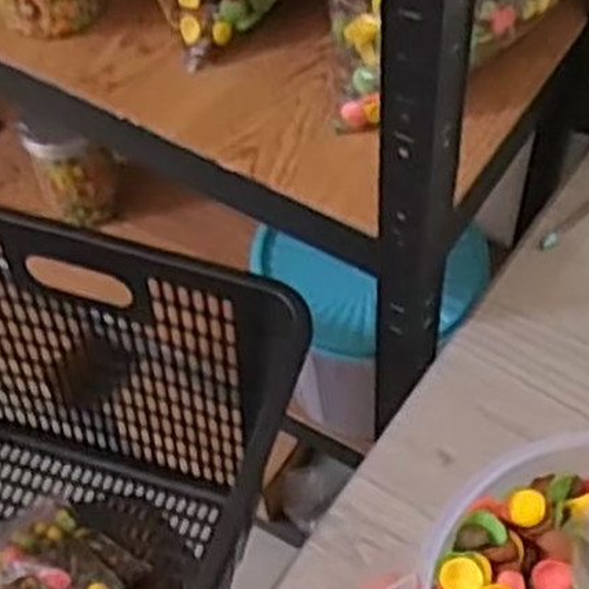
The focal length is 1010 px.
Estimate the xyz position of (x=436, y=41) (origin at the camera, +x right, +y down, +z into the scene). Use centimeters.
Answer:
(7.7, -13.2, 56.3)

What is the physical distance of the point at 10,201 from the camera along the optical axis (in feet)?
4.06

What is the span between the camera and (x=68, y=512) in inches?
39.56

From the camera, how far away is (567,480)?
0.54 metres

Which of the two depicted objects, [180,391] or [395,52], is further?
[180,391]

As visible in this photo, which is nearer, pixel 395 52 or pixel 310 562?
pixel 395 52

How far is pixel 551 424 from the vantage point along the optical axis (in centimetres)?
72.8

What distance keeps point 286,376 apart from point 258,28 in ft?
0.92

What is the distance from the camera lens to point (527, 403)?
741mm

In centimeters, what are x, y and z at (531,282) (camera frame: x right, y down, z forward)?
(18.9, -0.8, 80.7)

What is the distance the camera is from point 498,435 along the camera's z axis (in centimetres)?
72.6

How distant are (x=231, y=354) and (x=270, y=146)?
0.18 m

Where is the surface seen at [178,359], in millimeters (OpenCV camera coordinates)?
(-100, 58, 883)

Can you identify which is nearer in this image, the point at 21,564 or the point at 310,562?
the point at 310,562

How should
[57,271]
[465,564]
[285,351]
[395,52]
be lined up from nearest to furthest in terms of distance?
[465,564] → [395,52] → [285,351] → [57,271]

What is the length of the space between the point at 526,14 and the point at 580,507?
1.236 ft

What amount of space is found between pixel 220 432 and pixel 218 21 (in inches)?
13.79

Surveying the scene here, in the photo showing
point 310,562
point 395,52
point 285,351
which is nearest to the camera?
point 395,52

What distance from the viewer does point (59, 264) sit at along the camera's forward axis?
33.35 inches

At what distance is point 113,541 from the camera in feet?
3.24

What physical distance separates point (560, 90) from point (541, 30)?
194mm

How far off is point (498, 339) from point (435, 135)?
214 mm

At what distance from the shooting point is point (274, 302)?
2.528 feet
